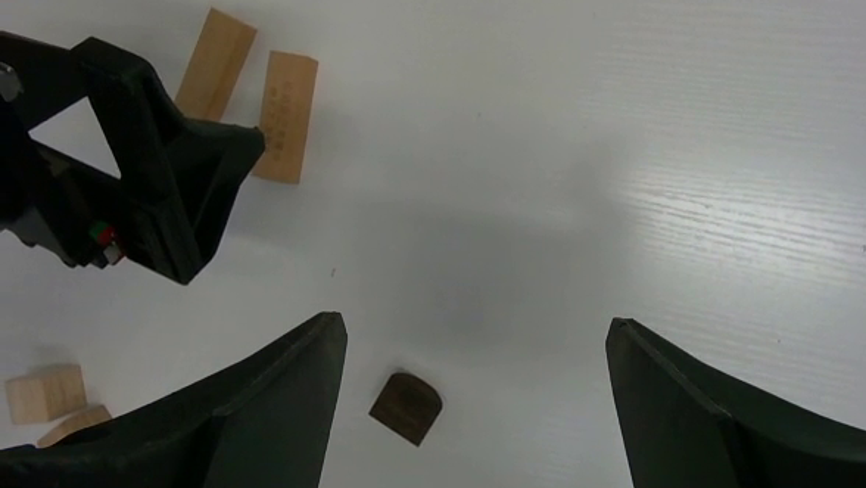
If a tool sweeps the small dark block located at (407, 407) rightward in the camera image, does the small dark block located at (407, 407) get closer to the tan cube located at (50, 392)?
A. yes
B. no
B. no

Sweeping the gripper from the image's left edge toward its right edge, which object does it meet first, the small dark block located at (407, 407) or the tan cube located at (50, 392)?
A. the small dark block
B. the tan cube
B. the tan cube

